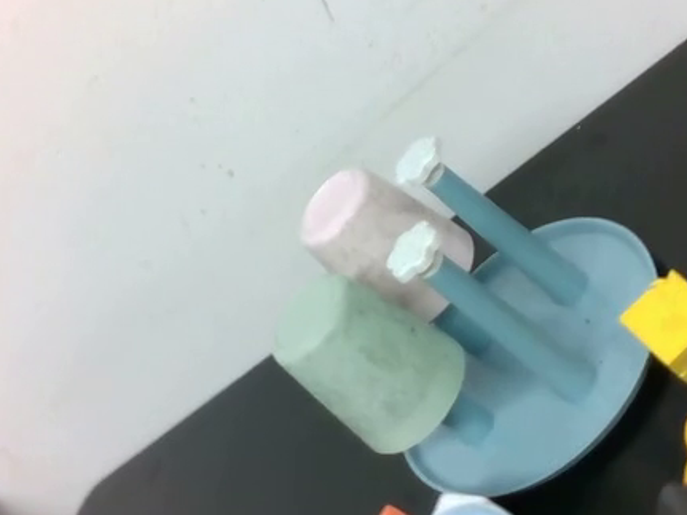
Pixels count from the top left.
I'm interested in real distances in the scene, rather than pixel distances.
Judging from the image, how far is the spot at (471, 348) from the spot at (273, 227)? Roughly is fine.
Roughly 19 centimetres
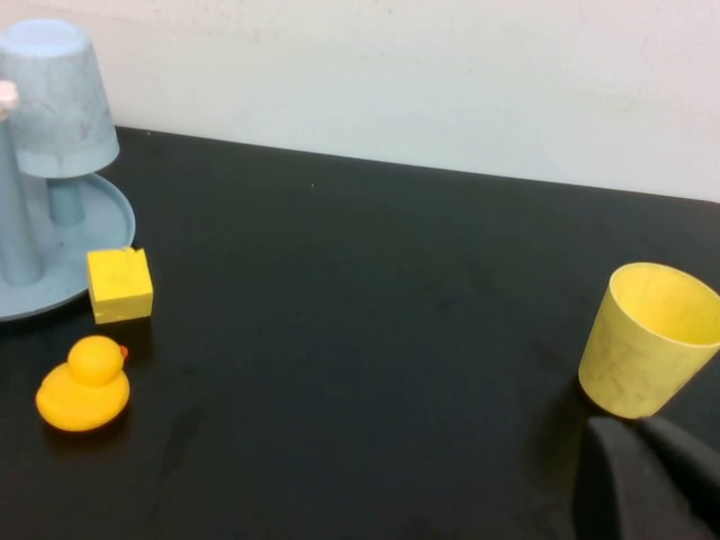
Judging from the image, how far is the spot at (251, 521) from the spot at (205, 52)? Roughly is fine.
Roughly 35 centimetres
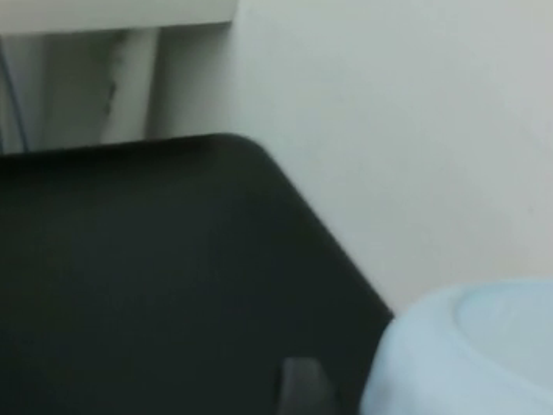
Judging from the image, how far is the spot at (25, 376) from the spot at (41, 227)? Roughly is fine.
Roughly 12 centimetres
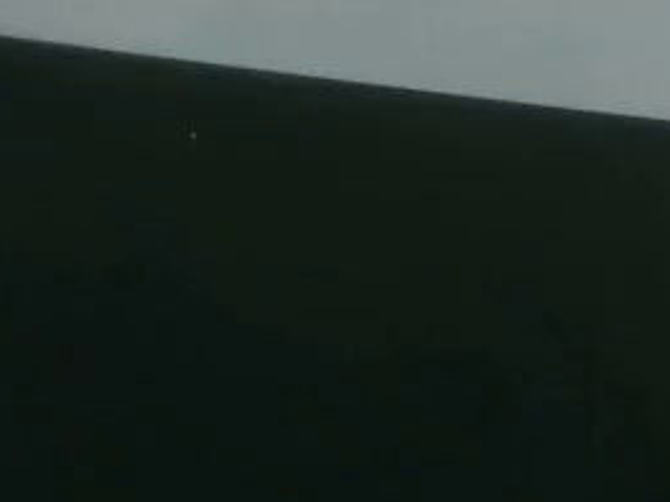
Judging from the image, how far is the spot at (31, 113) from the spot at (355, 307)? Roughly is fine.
Roughly 14 centimetres
